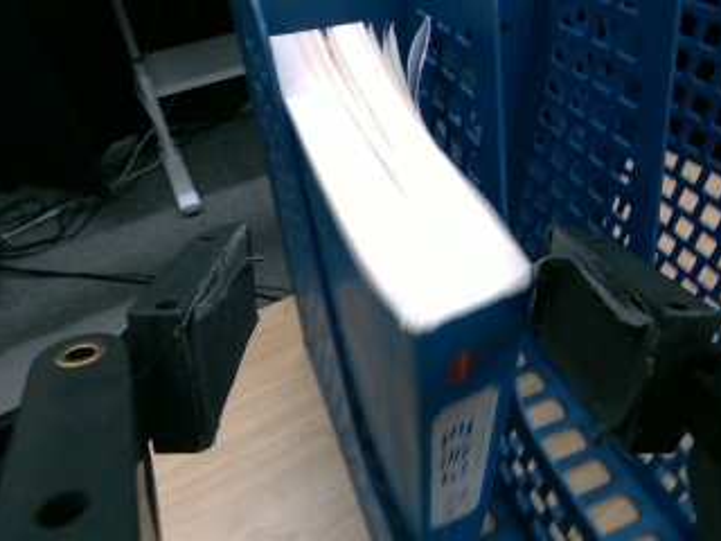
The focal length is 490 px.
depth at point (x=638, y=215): 24.0 cm
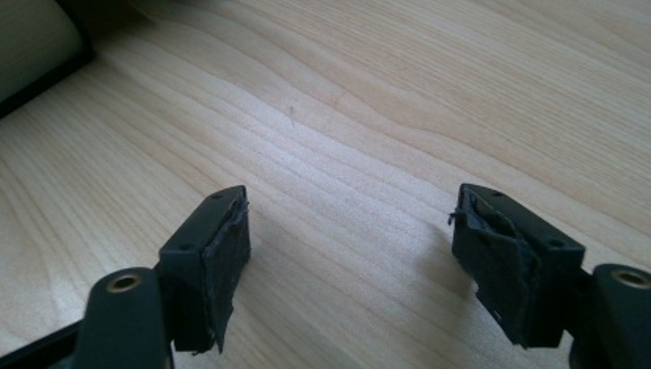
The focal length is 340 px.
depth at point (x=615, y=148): 12.6 cm
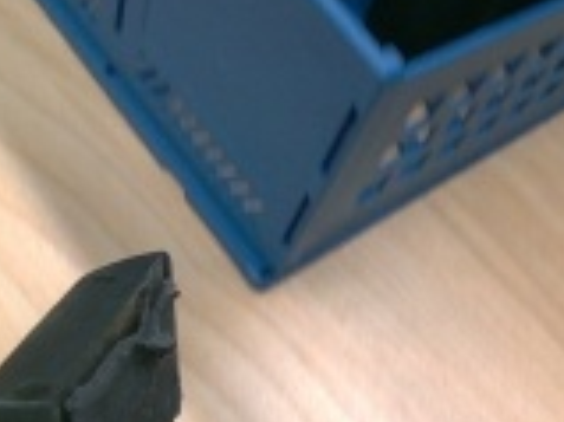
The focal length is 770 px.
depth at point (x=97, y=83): 25.0 cm
